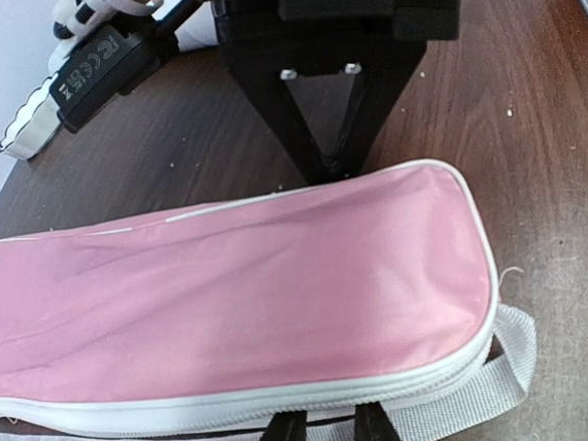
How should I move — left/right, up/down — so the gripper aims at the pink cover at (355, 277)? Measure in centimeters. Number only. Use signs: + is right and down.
[0.8, -2.9]
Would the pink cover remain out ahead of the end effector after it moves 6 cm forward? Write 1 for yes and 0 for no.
0
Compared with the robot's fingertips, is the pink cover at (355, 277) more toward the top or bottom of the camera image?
top
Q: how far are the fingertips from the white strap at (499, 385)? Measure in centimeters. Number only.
6.0
